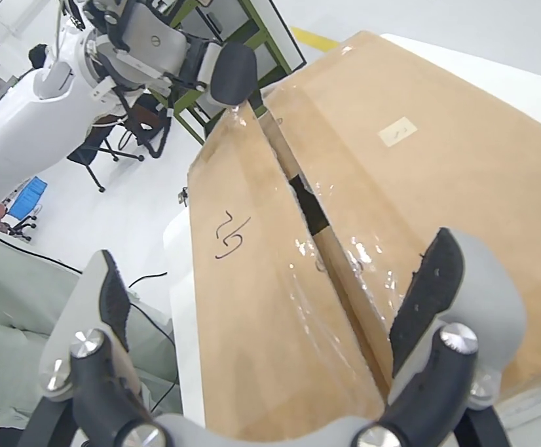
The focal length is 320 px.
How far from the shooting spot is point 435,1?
60.99 inches

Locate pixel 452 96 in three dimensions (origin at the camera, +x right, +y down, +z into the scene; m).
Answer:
(0.111, -0.078, 0.188)

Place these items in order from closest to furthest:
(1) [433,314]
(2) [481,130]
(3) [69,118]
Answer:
1. (1) [433,314]
2. (2) [481,130]
3. (3) [69,118]

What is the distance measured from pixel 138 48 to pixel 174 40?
0.107 feet

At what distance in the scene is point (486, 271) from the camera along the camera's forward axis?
3.16 inches

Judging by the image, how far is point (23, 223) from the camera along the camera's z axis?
3453 millimetres

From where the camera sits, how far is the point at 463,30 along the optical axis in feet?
4.36

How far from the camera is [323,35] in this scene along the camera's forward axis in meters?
2.02

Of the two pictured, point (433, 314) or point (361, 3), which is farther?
point (361, 3)

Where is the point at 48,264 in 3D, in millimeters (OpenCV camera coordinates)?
(-470, 86, 647)

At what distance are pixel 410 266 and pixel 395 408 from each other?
0.09m

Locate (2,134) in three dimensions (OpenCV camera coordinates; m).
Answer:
(-0.315, -0.105, 0.358)

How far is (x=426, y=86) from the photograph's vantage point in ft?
0.67

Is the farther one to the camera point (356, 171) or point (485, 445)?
point (356, 171)

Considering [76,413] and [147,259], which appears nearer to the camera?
[76,413]

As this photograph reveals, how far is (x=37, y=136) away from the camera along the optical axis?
0.37 meters

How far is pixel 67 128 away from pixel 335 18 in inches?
87.20

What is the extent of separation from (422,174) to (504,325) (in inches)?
4.49

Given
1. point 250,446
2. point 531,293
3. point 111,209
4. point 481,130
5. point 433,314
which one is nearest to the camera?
point 250,446

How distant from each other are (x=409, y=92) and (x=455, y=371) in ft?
0.65

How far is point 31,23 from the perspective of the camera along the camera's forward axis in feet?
15.64

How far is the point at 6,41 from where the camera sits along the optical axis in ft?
15.50

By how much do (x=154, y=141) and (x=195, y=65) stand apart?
2.83 metres
